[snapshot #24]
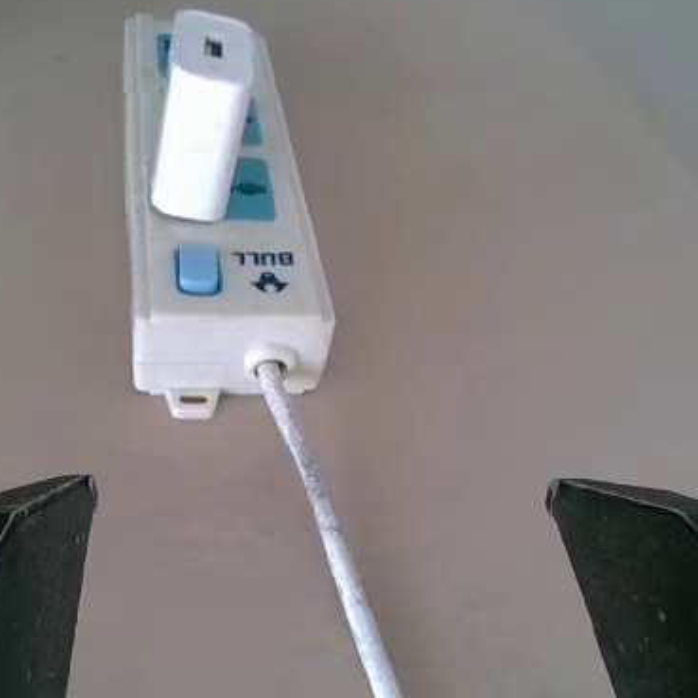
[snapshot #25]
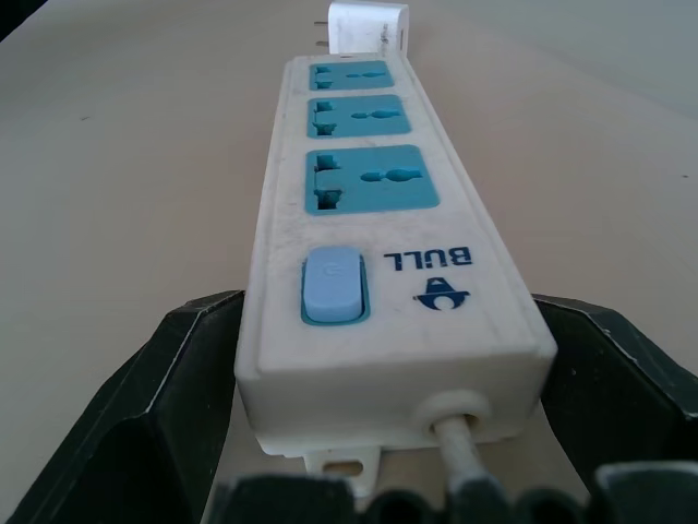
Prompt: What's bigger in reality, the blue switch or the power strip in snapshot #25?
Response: The power strip.

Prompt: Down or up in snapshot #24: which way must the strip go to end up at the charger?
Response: Up.

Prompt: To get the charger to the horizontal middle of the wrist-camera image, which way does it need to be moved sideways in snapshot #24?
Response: Right.

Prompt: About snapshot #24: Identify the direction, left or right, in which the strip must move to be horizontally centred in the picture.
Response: Right.

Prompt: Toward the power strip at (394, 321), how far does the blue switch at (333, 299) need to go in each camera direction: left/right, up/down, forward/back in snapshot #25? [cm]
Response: Right by 1.1 centimetres, down by 0.4 centimetres, forward by 0.0 centimetres.

